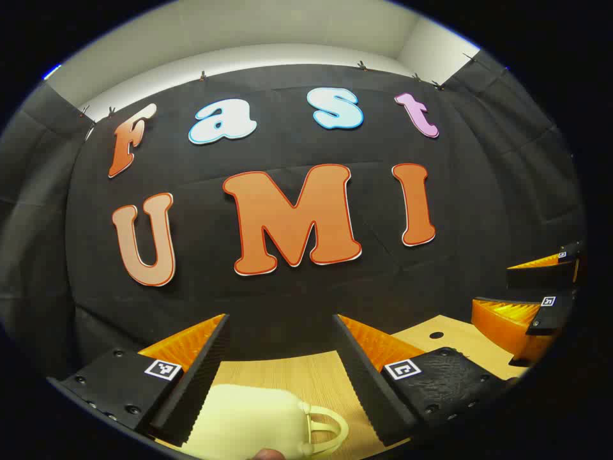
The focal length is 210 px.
1. How far away does the wooden table at (313,376) sit from the point where this was shot?
Roughly 52 centimetres.
2. Along the viewing direction, how far away is the black cloth wall at (281,287)?
That's 59 centimetres.
3. what is distance of point (278,358) to the camera
60 centimetres, roughly.
